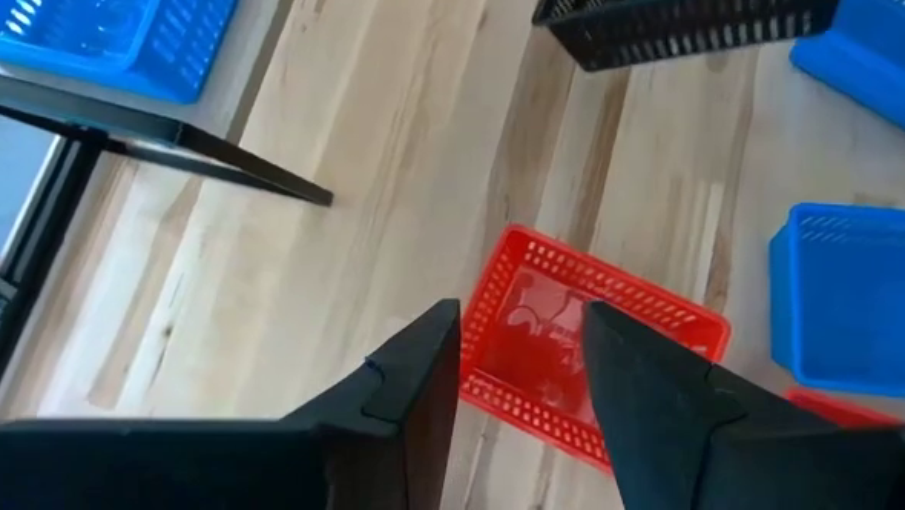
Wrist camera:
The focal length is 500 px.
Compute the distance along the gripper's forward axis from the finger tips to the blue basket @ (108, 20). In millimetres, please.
184 millimetres
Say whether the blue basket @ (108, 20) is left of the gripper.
yes
